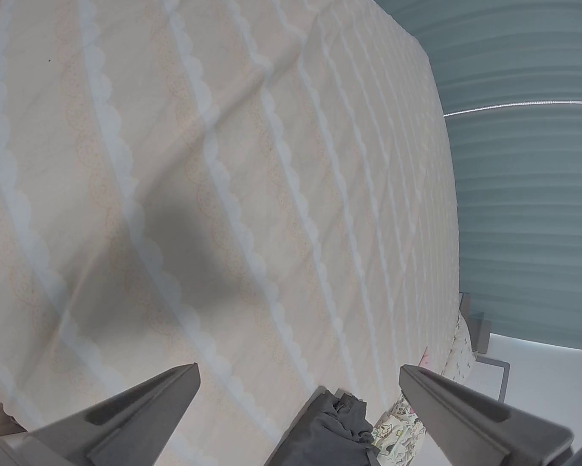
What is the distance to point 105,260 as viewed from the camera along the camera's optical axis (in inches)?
4.61

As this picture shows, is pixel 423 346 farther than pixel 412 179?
Yes

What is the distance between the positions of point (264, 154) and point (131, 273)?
149mm

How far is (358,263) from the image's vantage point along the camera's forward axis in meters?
0.309

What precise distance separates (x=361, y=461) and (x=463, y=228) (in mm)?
1549

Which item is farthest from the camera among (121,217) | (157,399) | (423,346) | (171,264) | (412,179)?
(423,346)

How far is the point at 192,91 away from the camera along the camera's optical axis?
6.10 inches

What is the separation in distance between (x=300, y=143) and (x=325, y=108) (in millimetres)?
75

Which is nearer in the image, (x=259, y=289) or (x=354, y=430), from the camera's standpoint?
(x=259, y=289)

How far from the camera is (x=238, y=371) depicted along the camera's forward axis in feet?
0.587

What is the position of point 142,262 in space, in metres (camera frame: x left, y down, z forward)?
(0.102, 0.018, 0.134)

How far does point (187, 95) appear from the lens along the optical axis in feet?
0.501

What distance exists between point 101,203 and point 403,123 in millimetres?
557

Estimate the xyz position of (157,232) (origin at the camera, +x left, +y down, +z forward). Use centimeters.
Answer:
(9.4, -0.2, 14.2)

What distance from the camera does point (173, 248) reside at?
15.0 cm

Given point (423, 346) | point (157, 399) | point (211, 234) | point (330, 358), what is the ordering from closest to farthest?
point (157, 399), point (211, 234), point (330, 358), point (423, 346)

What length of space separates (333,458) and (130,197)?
0.387 meters

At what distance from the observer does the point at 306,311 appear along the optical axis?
0.784ft

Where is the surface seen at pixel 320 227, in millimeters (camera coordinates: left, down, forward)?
(-35, -6, 256)

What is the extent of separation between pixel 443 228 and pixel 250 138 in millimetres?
797

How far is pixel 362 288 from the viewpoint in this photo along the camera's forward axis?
0.318 metres

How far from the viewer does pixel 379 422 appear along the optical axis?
0.402m

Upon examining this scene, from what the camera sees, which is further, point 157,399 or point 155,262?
point 155,262
